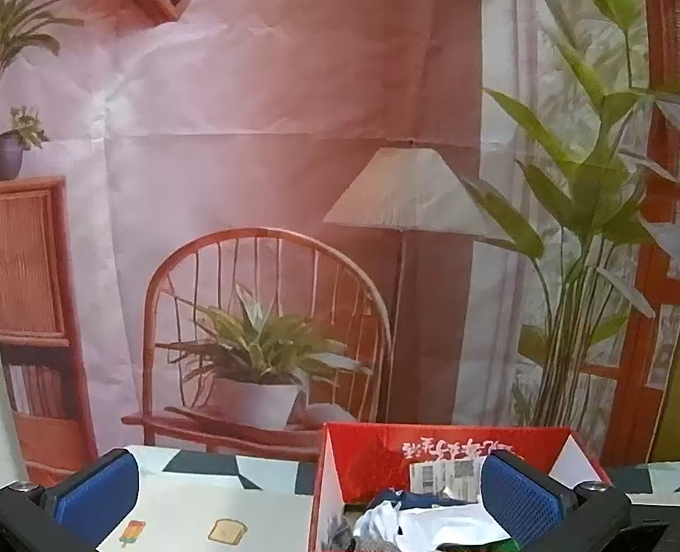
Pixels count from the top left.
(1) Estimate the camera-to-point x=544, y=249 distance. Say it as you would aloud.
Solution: eighty centimetres
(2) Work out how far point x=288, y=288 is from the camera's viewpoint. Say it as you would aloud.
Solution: eighty-six centimetres
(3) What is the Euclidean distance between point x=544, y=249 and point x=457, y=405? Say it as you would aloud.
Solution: thirty centimetres
